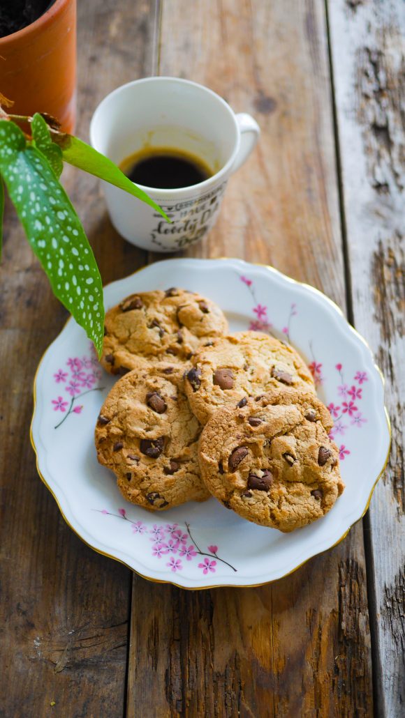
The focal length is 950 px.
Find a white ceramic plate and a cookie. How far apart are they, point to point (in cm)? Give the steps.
White ceramic plate: at (210, 523), depth: about 50.8 cm
Cookie: at (151, 438), depth: about 50.0 cm
Difference in the image plane: about 5.6 cm
Depth difference = 50.8 - 50.0 = 0.8 cm
Straight-line distance = sqrt(difference in the image plane^2 + depth difference^2) = sqrt(5.6^2 + 0.8^2) = 5.7 cm
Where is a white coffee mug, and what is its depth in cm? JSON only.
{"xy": [173, 130], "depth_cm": 57.3}
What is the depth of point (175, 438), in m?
0.51
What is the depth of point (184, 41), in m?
0.64
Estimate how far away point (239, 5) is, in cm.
65.4
